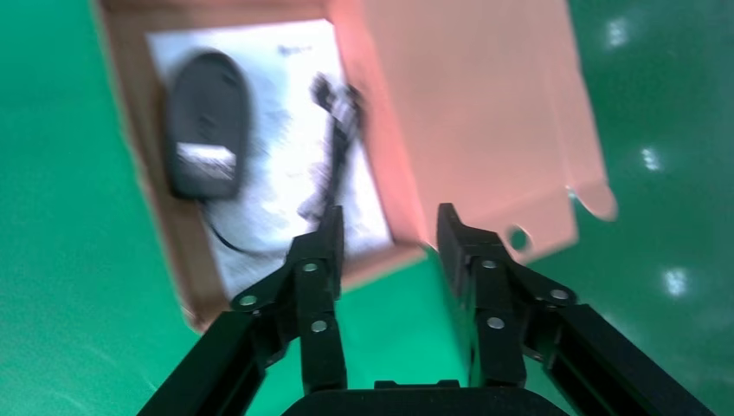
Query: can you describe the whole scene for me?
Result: an open cardboard box sits on a shiny green surface, with its lid folded out to the right. inside are a dark rounded device with a cable, a bundled dark cord and a white printed sheet. the black fingers of a gripper reach in from the bottom of the view.
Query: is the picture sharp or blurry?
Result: it's pretty blurry, especially around the box and what's in it, while the gripper looks a bit clearer.
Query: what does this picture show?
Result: a black gripper over a green surface, facing an open cardboard box that holds a dark rounded device, a cord and a white sheet.
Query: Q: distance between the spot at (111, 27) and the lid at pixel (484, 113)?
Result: 0.294 m
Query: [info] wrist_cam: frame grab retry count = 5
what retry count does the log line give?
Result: the log gives a retry count of 5.
